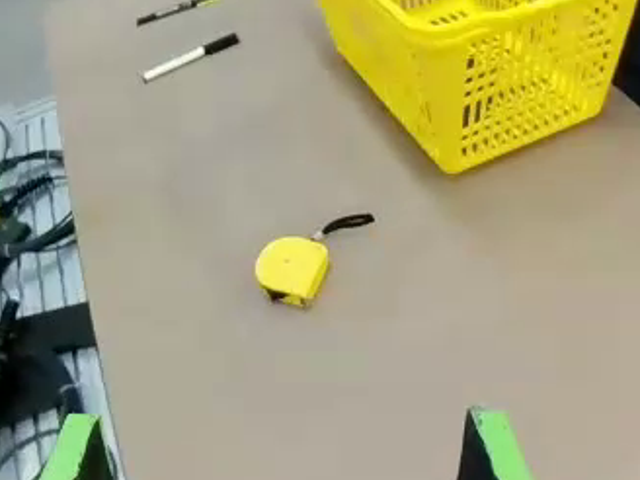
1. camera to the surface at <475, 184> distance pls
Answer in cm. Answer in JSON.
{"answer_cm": 66.4}
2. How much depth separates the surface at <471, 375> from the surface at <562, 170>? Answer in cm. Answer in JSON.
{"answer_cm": 12.5}
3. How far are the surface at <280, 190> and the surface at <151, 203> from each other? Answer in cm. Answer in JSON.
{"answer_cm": 13.7}
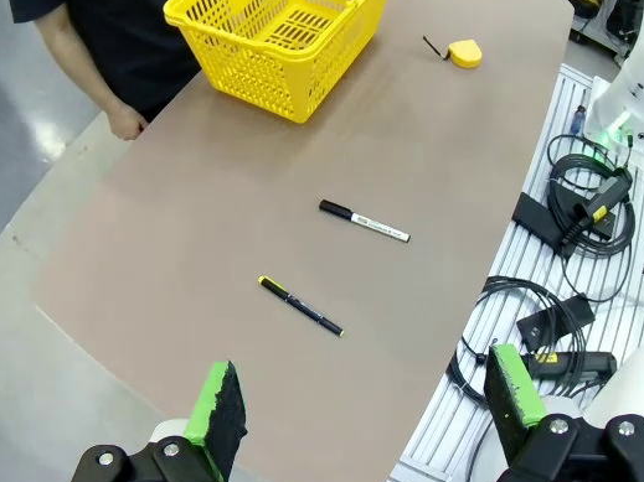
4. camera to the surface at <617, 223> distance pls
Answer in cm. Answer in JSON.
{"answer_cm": 79.5}
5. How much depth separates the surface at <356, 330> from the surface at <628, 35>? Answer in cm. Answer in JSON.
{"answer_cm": 119.9}
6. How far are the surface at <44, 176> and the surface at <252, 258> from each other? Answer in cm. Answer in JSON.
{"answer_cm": 164.0}
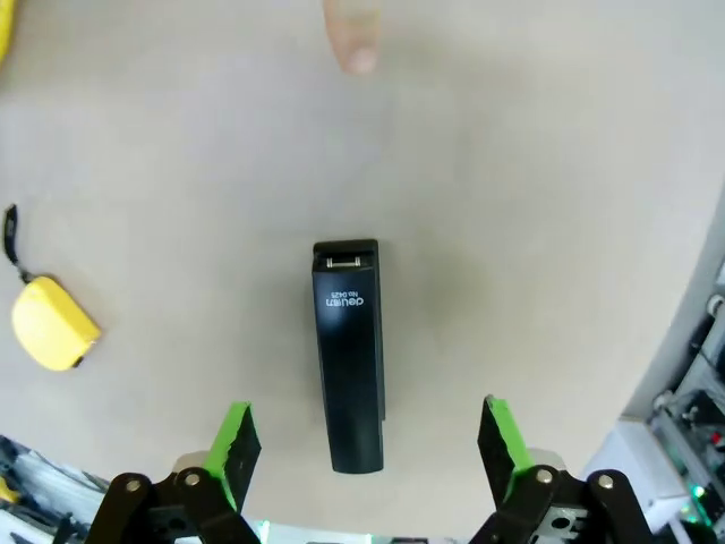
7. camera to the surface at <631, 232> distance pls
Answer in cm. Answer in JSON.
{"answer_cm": 20.4}
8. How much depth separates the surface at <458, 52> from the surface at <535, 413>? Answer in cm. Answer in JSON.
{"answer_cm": 9.2}
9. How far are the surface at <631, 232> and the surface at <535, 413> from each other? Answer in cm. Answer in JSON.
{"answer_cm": 13.7}
